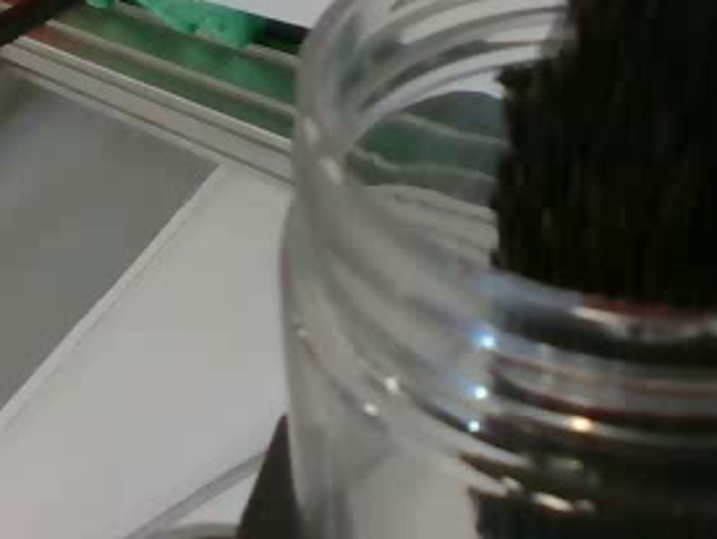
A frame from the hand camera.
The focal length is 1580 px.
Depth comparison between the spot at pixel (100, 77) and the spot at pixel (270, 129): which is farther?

The spot at pixel (100, 77)

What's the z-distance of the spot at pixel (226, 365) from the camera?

821mm

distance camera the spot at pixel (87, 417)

849mm

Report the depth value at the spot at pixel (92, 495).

809mm

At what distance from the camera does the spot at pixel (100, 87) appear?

961mm

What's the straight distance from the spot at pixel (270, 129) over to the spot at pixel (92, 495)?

210mm

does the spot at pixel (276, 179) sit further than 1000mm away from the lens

No

